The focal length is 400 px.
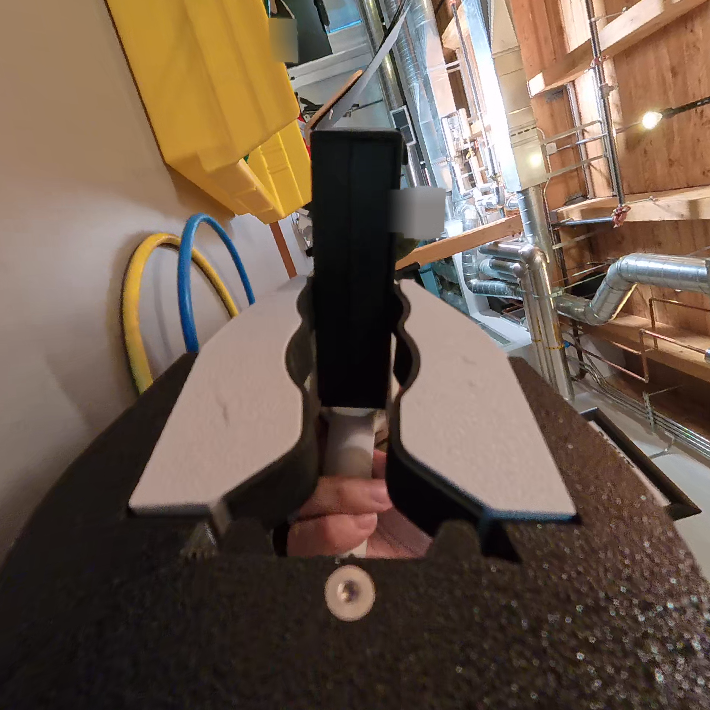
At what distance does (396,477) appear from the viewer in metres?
0.076

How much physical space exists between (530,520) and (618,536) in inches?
0.47

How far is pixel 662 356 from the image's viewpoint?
10.269ft

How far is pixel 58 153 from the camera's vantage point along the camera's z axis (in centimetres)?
15.7

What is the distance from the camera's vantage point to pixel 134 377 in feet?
0.528

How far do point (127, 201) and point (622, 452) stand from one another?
2.830ft

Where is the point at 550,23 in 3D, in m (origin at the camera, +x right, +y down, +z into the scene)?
(1.821, -3.120, 3.494)

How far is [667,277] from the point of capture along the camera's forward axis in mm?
2445

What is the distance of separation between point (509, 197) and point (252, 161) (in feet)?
13.790

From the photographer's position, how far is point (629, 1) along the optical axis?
2678 millimetres

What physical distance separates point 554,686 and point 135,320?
0.557 feet

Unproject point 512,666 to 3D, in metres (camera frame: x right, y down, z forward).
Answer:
(0.017, 0.033, 0.047)

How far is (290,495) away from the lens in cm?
7.4

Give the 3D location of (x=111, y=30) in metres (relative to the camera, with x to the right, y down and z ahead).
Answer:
(-0.165, -0.220, 0.250)

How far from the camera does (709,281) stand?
6.986ft

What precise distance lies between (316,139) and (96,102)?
0.593 feet

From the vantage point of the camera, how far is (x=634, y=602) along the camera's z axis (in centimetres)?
5.5

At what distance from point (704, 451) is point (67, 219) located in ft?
12.847
